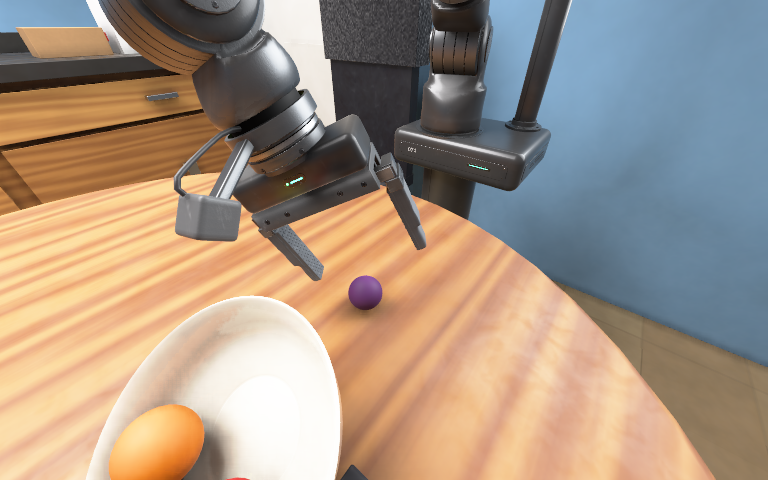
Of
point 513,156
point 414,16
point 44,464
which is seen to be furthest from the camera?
point 414,16

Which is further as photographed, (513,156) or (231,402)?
(513,156)

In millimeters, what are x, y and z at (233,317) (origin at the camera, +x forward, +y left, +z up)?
(246, 129, -66)

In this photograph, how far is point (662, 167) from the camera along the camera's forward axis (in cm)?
100.6

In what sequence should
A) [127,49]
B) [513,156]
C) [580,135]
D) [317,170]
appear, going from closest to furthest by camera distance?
[317,170] → [513,156] → [580,135] → [127,49]

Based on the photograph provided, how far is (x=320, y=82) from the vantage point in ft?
5.21

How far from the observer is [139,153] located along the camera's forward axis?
1.28m

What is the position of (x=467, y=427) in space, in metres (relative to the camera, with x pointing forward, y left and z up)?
(0.253, -0.073, -0.165)

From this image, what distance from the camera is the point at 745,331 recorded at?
1.08 metres

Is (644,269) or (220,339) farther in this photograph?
(644,269)

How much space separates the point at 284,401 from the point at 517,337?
250mm

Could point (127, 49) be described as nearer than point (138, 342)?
No

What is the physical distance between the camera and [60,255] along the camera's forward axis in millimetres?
436

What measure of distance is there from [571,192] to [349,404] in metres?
1.31

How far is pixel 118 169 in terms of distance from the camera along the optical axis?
1.25 metres

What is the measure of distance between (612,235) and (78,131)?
85.23 inches

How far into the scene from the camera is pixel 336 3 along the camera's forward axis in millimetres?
1031

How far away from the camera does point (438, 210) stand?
0.55 m

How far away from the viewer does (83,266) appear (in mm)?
417

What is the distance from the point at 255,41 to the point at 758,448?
160.7cm

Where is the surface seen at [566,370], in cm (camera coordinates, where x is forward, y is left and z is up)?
(29.5, -18.7, -13.4)

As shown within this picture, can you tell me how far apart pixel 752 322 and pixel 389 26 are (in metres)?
1.68

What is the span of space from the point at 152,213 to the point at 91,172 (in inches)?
40.82
